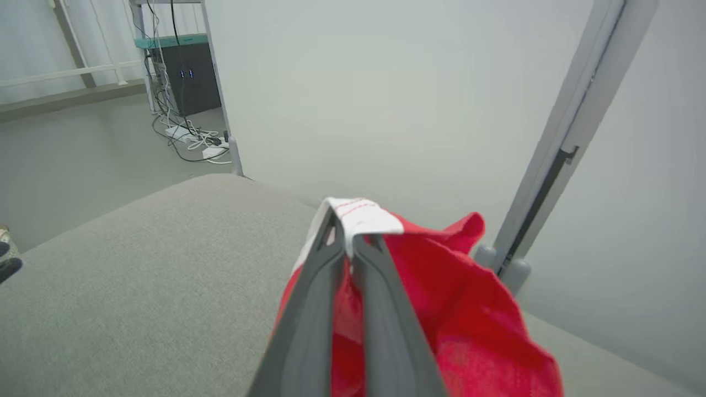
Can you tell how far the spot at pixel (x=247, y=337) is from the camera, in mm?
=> From where the picture was taken, the spot at pixel (x=247, y=337) is about 286 mm away.
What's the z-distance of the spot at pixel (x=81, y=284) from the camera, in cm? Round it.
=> The range from the camera to the spot at pixel (x=81, y=284) is 33 cm.
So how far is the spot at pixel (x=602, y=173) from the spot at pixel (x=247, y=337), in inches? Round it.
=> Going straight from the spot at pixel (x=602, y=173) to the spot at pixel (x=247, y=337) covers 22 in.
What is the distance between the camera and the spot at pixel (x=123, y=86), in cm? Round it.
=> The spot at pixel (x=123, y=86) lies at roughly 229 cm from the camera.
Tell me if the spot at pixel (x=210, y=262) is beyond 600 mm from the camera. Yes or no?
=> no
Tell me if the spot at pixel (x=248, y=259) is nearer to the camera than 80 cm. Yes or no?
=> yes
